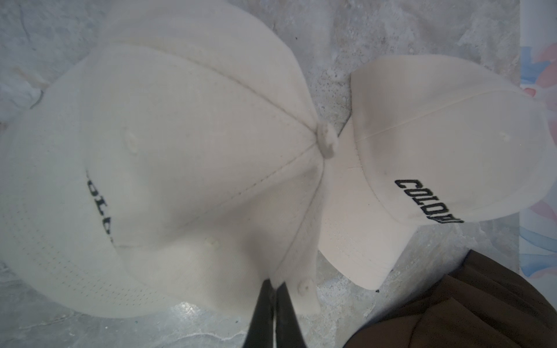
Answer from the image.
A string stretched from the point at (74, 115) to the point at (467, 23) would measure 39.1 cm.
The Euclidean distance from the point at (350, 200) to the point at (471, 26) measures 24.0 cm.
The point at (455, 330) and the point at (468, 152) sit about 22.6 cm from each other.
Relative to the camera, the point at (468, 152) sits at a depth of 14.2 cm.
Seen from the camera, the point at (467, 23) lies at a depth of 22.4 cm.
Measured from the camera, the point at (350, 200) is 20.6 cm away.
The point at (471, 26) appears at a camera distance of 22.6 cm.
